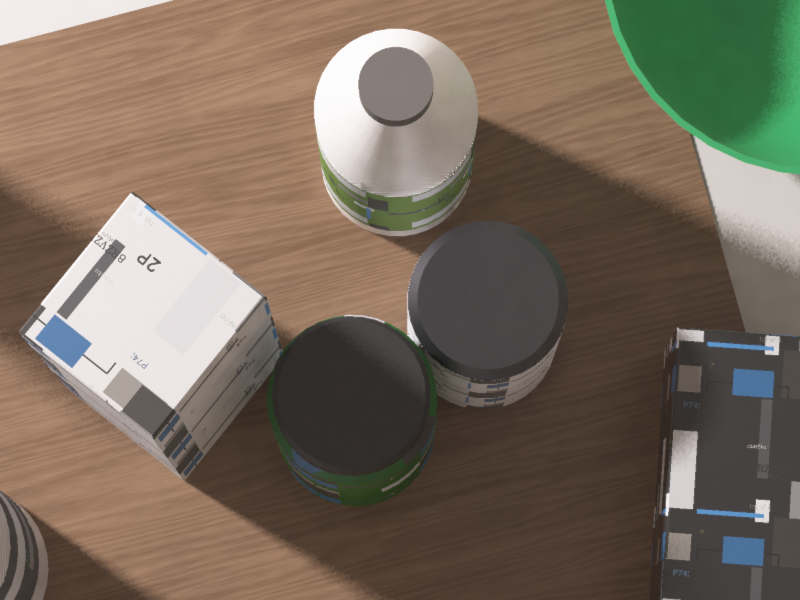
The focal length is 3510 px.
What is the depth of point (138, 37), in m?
1.575
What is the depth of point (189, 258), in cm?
136.3
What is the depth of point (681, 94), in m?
1.538
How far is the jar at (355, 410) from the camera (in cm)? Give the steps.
Actual span ~ 6.8 cm
Edges: (268, 410), (436, 410)
Span in pixels = 436 - 268 = 168 px
Depth = focal length * actual span / span in pixels = 3510 * 6.8 / 168 = 142.1 cm
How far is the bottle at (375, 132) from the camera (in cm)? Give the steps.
Actual span ~ 6.6 cm
Edges: (316, 132), (476, 132)
Span in pixels = 476 - 316 = 160 px
Depth = focal length * actual span / span in pixels = 3510 * 6.6 / 160 = 144.8 cm
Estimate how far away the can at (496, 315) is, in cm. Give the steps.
Actual span ~ 6.5 cm
Edges: (408, 315), (566, 315)
Span in pixels = 566 - 408 = 158 px
Depth = focal length * actual span / span in pixels = 3510 * 6.5 / 158 = 144.4 cm
